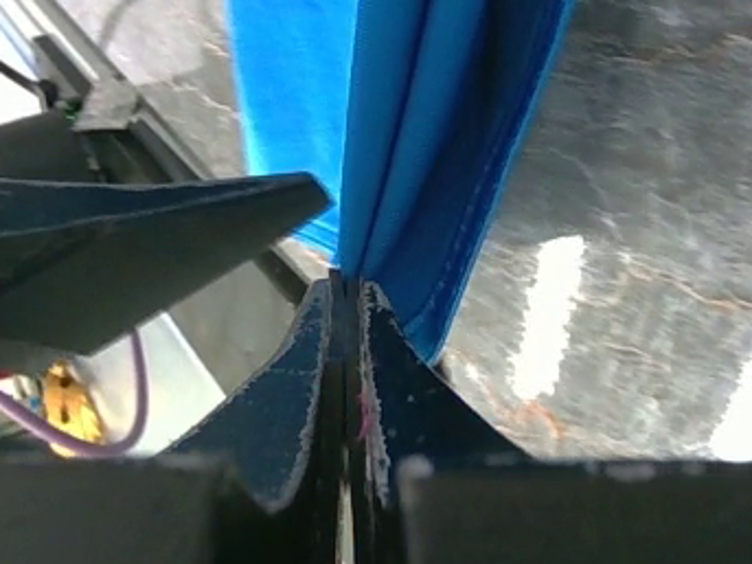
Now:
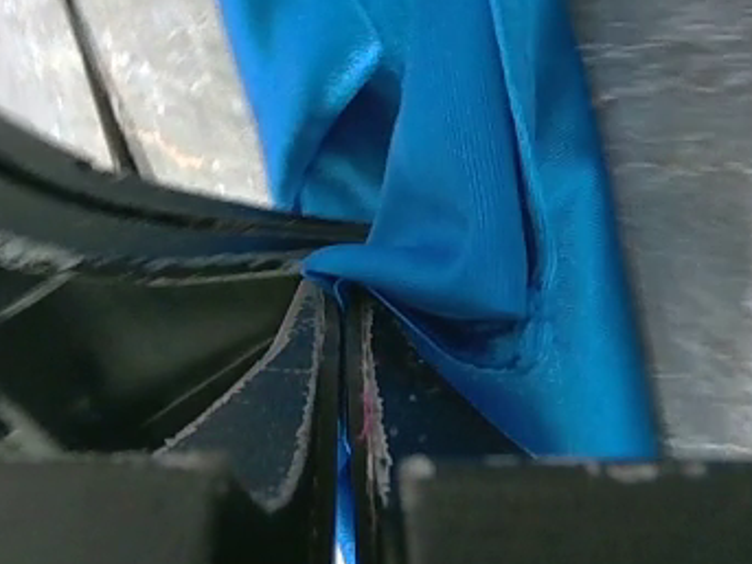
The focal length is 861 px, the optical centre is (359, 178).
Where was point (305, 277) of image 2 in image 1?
moved
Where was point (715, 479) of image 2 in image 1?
on the gripper
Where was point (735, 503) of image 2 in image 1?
on the gripper
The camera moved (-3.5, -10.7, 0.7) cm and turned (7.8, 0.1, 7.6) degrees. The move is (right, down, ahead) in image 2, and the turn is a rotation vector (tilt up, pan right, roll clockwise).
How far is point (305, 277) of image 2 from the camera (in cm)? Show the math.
In image 1: it moved, so can't triangulate
Depth by eye ≈ 14.2 cm
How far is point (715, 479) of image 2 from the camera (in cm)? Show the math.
In image 1: it moves with the camera, so can't triangulate
Depth by eye ≈ 3.4 cm
